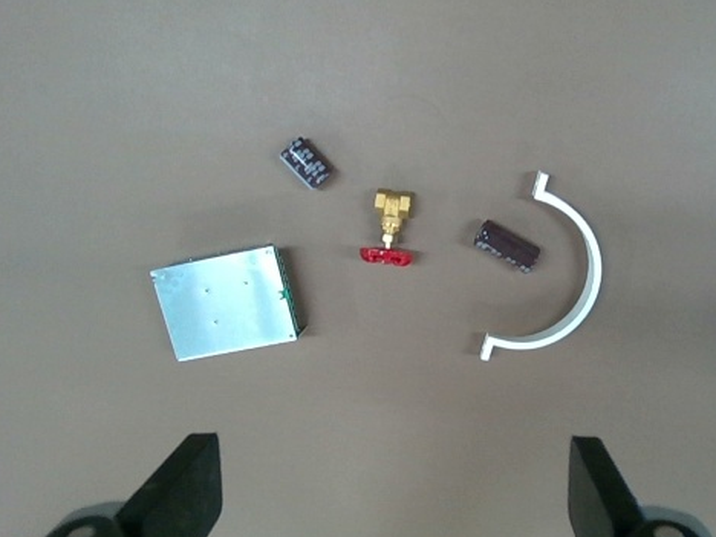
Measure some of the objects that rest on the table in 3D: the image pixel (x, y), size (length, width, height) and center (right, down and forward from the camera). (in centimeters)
1. white curved handle: [565, 326]; [19.7, 9.1, 2.7]; [19.3, 1.0, 57.9] cm

